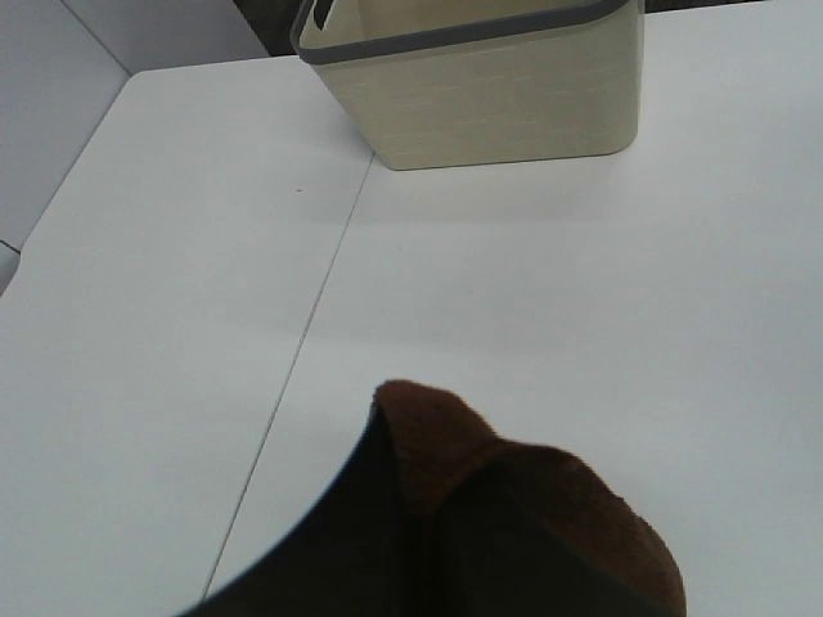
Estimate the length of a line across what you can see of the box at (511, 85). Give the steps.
Physical span ≈ 32.7 cm
Edges: (325, 85), (639, 85)
Apparent span = 639 − 325 = 314 px
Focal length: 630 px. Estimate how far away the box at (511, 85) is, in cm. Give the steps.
Depth = focal length × physical span / apparent span = 630 × 32.7 / 314 = 65.6 cm
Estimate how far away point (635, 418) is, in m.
0.56
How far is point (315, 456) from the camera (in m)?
0.65
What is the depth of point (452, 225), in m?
0.74
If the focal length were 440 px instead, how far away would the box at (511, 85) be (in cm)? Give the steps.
Depth = focal length × physical span / apparent span = 440 × 32.7 / 314 = 45.8 cm
